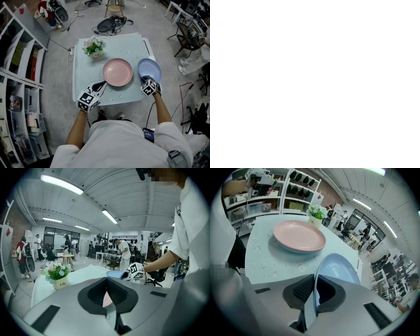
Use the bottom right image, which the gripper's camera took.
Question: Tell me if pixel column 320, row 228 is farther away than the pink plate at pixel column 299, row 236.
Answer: yes

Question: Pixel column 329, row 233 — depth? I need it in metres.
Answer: From the viewpoint of this photo, pixel column 329, row 233 is 0.456 metres away.

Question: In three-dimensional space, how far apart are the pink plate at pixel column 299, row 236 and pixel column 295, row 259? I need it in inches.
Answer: The estimated distance from pixel column 295, row 259 to the pink plate at pixel column 299, row 236 is 5.0 inches.

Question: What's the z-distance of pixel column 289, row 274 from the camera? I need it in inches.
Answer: Pixel column 289, row 274 sits 5.1 inches from the camera.

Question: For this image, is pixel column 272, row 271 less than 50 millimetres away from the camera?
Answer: no

